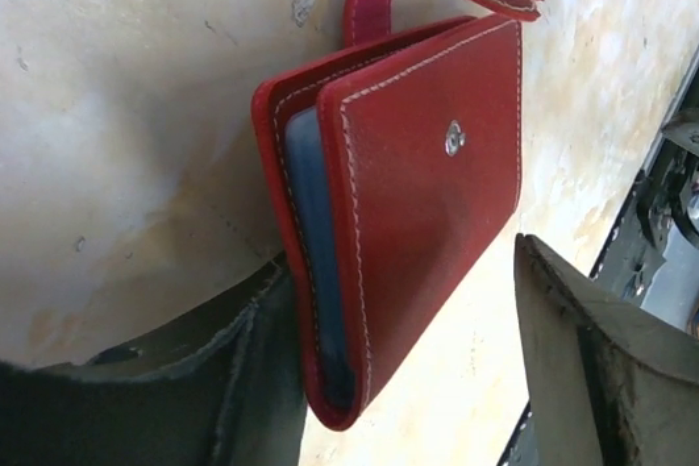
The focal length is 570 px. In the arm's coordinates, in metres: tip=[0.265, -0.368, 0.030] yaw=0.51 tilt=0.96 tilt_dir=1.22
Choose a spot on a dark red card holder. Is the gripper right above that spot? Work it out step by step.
Dark red card holder: pixel (414, 95)
Spot straight below the gripper: (417, 248)
Error right in the picture ≈ -0.017 m
Error up in the picture ≈ 0.044 m
Picture right, in the arm's axes = (cos(yaw), sin(yaw)) = (cos(0.51), sin(0.51)) = (0.873, 0.488)
Picture up, in the arm's axes = (-sin(yaw), cos(yaw)) = (-0.488, 0.873)
Move = error right × picture right + error up × picture up = -0.017 × (0.873, 0.488) + 0.044 × (-0.488, 0.873) = (-0.036, 0.030) m
New position = tip + move = (0.265, -0.368) + (-0.036, 0.030) = (0.229, -0.338) m
Length of the move = √((-0.036)² + 0.030²) = 0.047 m
Lined up (within 0.02 m)? 0.047 ≥ 0.02, so no
